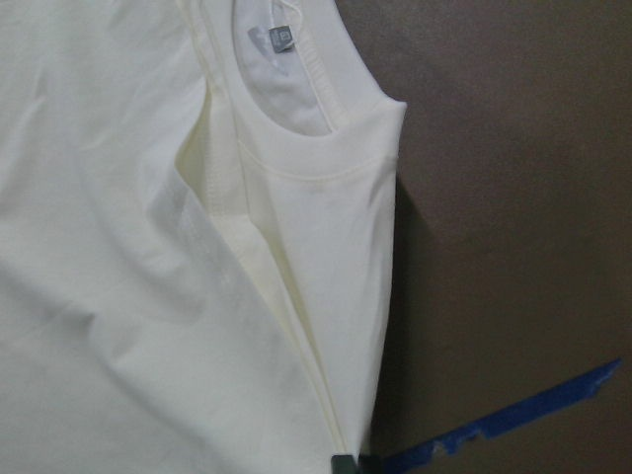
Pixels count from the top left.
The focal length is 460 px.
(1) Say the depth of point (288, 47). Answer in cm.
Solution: About 24.9 centimetres.
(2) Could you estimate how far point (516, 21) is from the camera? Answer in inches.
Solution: It's roughly 8.8 inches from the lens.
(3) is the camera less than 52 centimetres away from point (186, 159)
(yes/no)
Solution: Yes.
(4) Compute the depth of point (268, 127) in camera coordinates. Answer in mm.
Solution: It's about 247 millimetres away.
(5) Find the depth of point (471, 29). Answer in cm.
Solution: Point (471, 29) sits about 22.8 centimetres away.
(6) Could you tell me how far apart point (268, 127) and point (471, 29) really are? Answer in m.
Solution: 0.115 metres
